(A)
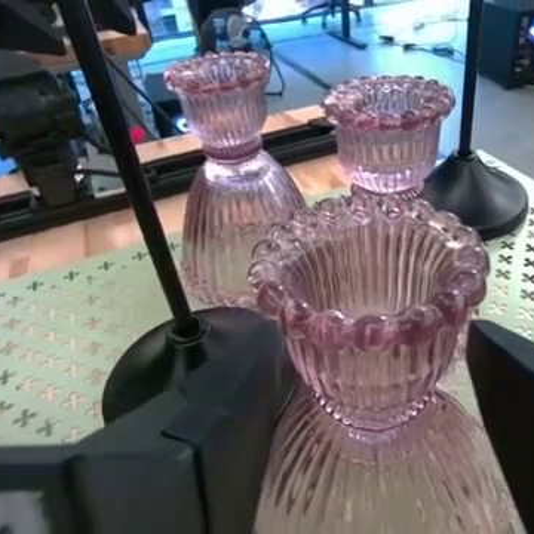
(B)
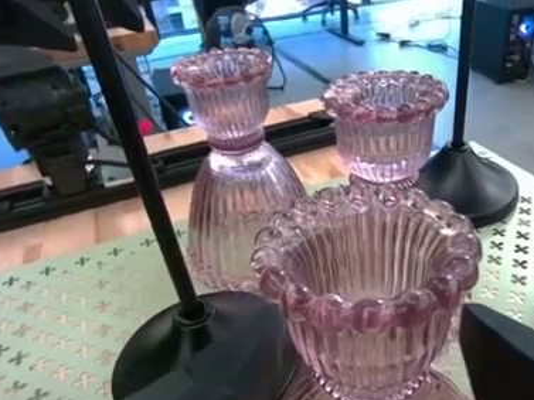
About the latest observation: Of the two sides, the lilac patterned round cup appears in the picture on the right.
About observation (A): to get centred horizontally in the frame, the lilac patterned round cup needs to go left.
